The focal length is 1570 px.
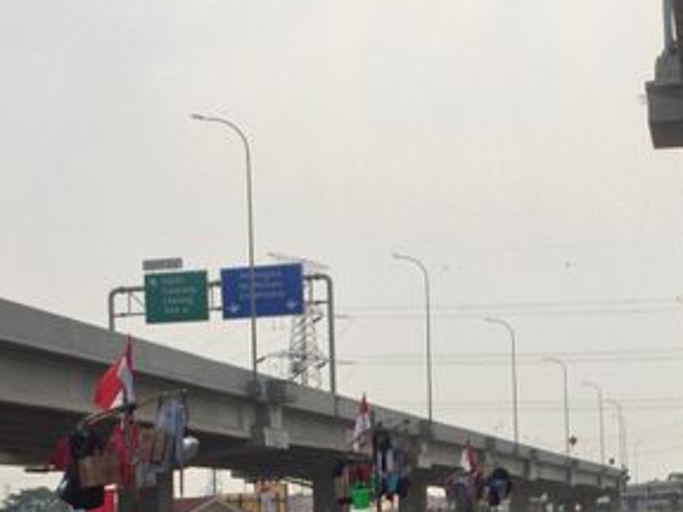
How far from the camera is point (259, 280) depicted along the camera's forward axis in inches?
2126

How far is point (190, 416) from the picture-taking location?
1998 inches

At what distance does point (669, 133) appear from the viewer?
18529 mm

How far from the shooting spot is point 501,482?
176 ft

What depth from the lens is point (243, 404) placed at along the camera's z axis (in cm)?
5665

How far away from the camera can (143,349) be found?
1807 inches

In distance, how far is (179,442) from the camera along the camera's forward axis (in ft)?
68.7

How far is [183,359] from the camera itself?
4941 centimetres

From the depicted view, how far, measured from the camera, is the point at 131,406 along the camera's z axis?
1572 centimetres
